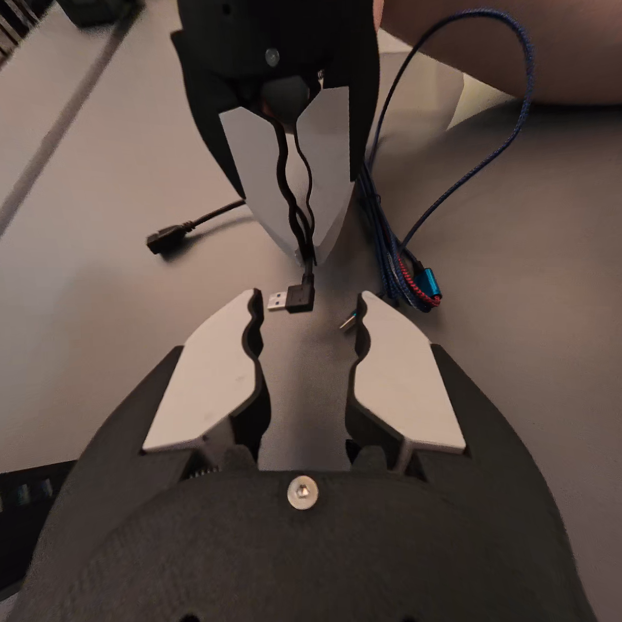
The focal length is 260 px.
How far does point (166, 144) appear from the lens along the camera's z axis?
0.907 ft

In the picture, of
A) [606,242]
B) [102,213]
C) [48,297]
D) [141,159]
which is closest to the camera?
[606,242]

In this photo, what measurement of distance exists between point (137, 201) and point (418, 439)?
30.4cm

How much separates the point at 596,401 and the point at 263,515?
0.208 metres

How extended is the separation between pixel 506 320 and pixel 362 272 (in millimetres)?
102

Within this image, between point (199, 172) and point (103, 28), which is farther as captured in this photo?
point (103, 28)

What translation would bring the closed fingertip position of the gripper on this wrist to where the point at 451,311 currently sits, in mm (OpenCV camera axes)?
(98, 10, 39)

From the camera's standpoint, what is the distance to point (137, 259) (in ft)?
0.749

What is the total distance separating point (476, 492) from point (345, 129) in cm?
14.9

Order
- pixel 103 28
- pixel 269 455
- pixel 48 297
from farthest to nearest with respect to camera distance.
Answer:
pixel 103 28, pixel 48 297, pixel 269 455

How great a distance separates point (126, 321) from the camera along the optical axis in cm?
20.8

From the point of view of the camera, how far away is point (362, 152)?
134 mm

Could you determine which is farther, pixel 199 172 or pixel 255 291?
pixel 199 172

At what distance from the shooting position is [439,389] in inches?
2.96

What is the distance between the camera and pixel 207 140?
5.35 inches

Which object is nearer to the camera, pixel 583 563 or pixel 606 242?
pixel 583 563

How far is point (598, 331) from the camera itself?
0.549 ft

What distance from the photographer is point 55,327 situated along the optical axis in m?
0.213

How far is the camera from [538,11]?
17.1 centimetres

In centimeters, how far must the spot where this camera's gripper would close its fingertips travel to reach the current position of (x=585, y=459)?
17.9

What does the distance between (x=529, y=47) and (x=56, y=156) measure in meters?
0.435

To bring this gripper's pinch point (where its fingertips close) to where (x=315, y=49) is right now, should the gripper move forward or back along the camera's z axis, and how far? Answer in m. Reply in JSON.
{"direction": "back", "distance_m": 0.032}

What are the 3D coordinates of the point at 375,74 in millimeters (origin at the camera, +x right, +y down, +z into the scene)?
(29, -107, 118)

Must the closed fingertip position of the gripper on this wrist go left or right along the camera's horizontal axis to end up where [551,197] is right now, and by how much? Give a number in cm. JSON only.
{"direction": "right", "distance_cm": 18.9}

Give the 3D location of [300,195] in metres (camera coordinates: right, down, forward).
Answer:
(-0.010, -0.103, 0.233)

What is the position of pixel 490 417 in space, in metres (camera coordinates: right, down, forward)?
(0.046, 0.027, 0.068)

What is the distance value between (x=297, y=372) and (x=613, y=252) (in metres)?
0.238
